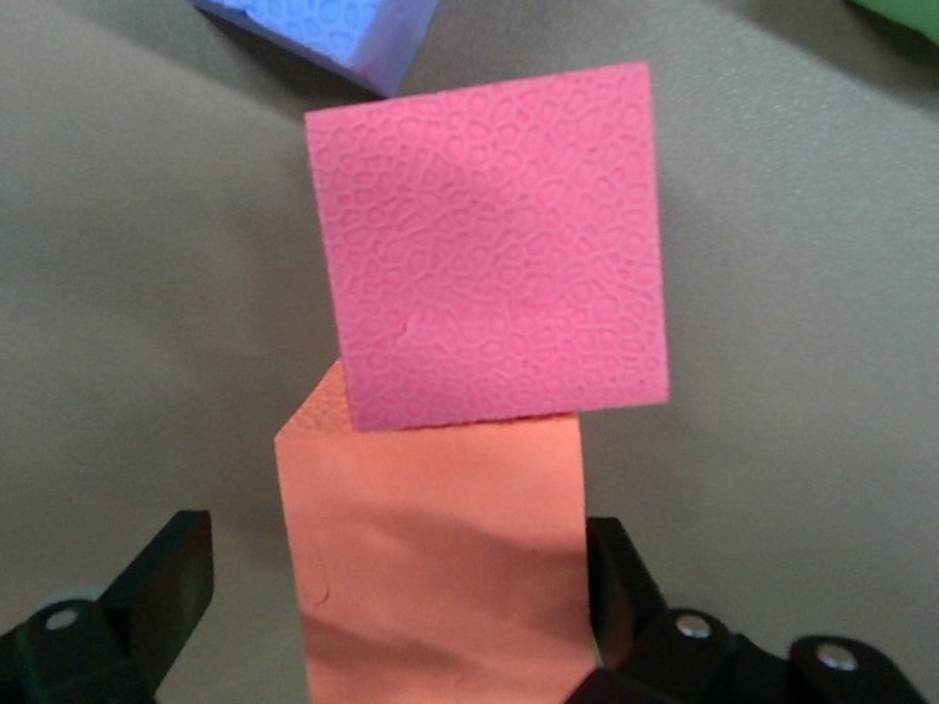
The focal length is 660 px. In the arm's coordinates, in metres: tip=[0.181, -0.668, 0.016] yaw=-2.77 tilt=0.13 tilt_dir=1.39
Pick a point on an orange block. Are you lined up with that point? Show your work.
Orange block: at (432, 560)
Going straight down, the gripper lands at: (399, 552)
Offset right in the image ≈ 0.011 m
Offset up in the image ≈ 0.018 m
Image right, in the arm's axes = (cos(yaw), sin(yaw)) = (cos(-2.77), sin(-2.77)) = (-0.932, -0.363)
Image up, in the arm's axes = (-sin(yaw), cos(yaw)) = (0.363, -0.932)
Move = offset right × image right + offset up × image up = 0.011 × (-0.932, -0.363) + 0.018 × (0.363, -0.932) = (-0.004, -0.021) m
Target = tip + move = (0.181, -0.668) + (-0.004, -0.021) = (0.177, -0.689) m
Length of the move = √((-0.004)² + (-0.021)²) = 0.021 m
Lined up (within 0.02 m)? 0.021 ≥ 0.02, so no
